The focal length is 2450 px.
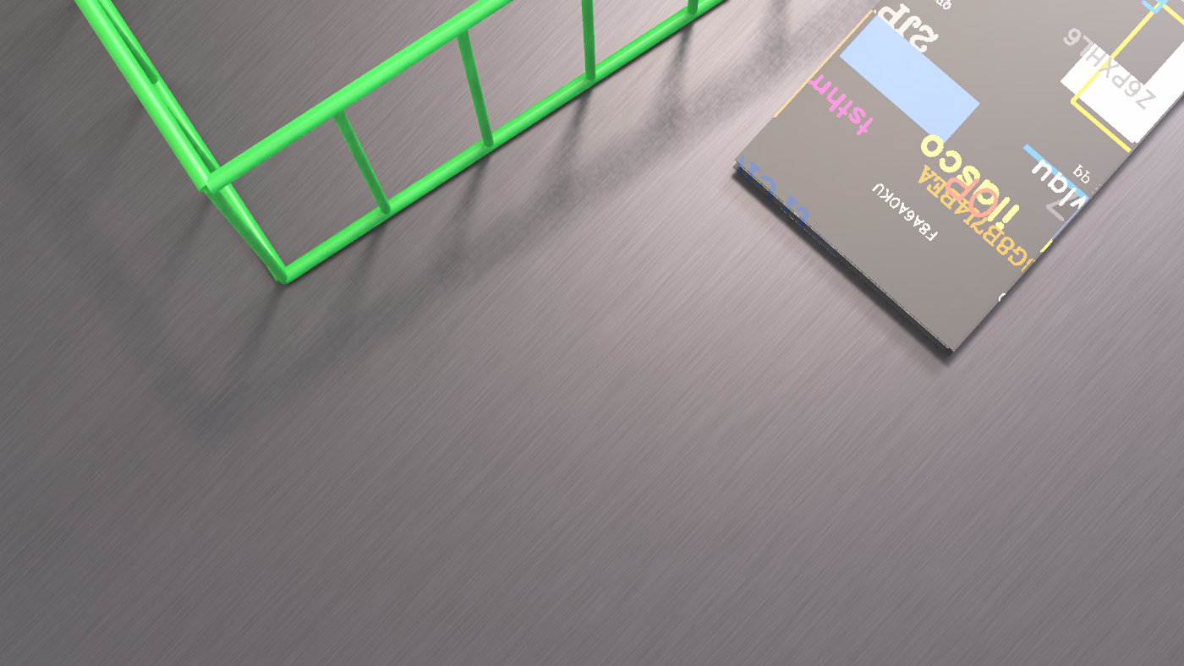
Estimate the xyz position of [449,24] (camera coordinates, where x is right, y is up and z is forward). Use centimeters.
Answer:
(-4.9, 10.5, 83.5)

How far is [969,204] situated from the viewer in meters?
1.007

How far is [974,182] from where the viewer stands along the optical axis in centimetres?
100.8

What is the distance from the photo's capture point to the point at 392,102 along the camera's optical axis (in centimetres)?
103.1

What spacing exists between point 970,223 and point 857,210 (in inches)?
1.83

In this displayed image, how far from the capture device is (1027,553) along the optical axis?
1001 millimetres

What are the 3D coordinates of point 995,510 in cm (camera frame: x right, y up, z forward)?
(16.6, -7.3, 100.4)

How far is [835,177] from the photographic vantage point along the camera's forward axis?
3.310 ft

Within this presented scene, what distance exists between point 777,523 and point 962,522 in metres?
0.076

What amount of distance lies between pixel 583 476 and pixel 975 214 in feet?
0.637

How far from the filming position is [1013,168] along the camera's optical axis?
3.309 feet

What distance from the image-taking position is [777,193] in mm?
1008

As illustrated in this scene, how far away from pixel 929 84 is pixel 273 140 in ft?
1.021

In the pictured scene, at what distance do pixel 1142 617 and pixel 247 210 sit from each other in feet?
1.327

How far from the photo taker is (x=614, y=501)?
1.006 m

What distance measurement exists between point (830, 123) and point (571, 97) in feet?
0.357

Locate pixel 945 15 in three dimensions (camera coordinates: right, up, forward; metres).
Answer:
(0.147, 0.132, 1.018)

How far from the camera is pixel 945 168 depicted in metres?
1.009
